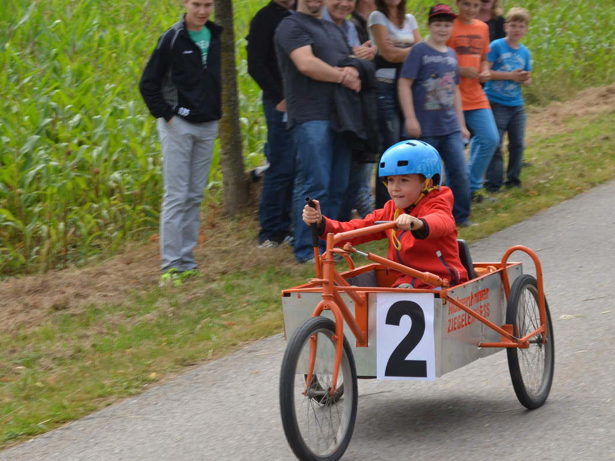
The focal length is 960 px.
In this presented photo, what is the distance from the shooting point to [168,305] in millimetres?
7465

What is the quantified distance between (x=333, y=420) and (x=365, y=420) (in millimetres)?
695

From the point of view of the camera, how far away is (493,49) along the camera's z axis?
10504 mm

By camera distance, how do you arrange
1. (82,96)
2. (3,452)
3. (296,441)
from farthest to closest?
(82,96), (3,452), (296,441)

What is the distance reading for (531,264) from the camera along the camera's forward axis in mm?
8035

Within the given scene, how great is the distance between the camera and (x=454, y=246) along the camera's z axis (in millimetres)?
4943

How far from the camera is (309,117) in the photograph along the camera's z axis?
8012 millimetres

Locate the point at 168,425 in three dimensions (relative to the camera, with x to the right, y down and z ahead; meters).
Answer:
(-0.76, 1.07, 5.18)

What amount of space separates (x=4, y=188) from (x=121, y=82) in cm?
426

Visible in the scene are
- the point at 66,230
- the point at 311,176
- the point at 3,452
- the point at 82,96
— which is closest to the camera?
the point at 3,452

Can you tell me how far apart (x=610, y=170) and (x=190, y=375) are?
7032mm

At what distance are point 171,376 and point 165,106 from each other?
107 inches

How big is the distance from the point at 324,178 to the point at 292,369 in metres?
4.07

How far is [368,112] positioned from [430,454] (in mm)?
4270

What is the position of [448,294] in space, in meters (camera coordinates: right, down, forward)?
(0.67, 0.31, 4.59)

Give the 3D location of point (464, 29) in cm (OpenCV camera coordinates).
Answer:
(155, -198, 962)

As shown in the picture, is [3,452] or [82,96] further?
[82,96]

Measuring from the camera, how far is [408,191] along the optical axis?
15.7 feet

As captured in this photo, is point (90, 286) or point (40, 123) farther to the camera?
point (40, 123)

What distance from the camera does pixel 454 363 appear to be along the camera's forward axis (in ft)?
15.4

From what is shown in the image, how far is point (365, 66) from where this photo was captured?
823 centimetres

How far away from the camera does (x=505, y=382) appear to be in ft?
18.1

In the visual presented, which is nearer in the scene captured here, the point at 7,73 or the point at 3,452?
the point at 3,452
